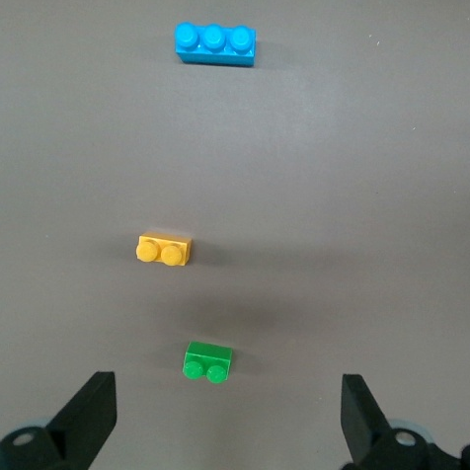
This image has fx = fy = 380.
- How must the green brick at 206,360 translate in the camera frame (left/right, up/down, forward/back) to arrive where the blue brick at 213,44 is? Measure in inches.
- 0.7 inches right, 15.4 inches up, 3.4 inches back.
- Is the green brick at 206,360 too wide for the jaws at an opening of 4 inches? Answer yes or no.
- No.
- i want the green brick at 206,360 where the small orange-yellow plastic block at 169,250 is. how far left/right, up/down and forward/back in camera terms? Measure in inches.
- 1.6 inches left, 6.0 inches up, 1.7 inches back.
